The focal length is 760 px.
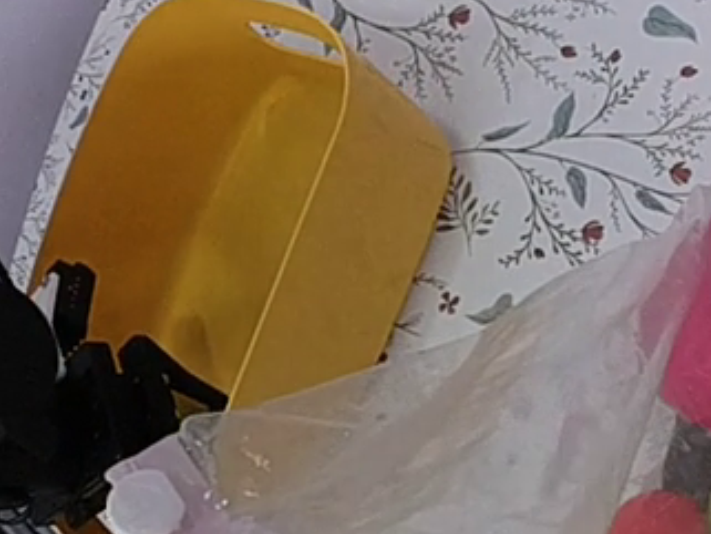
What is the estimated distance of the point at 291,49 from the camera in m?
0.460

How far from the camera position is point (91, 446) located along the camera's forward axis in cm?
35.2

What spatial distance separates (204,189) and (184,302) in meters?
0.081

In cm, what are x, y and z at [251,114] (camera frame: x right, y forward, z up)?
(-7.2, 51.1, 10.5)

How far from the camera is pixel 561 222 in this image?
1.229 feet

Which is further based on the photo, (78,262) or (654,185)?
(78,262)

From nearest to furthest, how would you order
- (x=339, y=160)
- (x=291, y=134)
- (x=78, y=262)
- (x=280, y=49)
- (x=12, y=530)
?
(x=339, y=160) → (x=78, y=262) → (x=280, y=49) → (x=291, y=134) → (x=12, y=530)

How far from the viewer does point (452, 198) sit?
0.418 meters

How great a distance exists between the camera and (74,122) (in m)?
0.697

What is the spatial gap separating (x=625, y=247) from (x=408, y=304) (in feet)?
0.428

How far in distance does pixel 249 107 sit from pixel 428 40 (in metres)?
0.133

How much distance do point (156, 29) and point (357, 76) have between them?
173 millimetres

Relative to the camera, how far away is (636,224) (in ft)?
1.149

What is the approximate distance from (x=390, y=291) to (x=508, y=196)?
0.264ft

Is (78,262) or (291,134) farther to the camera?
(291,134)

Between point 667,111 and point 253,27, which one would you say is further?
point 253,27

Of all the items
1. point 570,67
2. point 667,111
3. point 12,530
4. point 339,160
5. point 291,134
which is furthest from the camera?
point 12,530

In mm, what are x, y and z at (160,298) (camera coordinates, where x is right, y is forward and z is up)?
(-139, 529, -21)

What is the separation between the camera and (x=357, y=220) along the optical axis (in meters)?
0.355

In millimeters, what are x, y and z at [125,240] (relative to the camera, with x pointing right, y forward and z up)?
(-156, 496, 19)

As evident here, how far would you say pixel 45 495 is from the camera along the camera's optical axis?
1.106 ft

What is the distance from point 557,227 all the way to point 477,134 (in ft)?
0.249

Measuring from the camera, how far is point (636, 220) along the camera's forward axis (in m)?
0.351
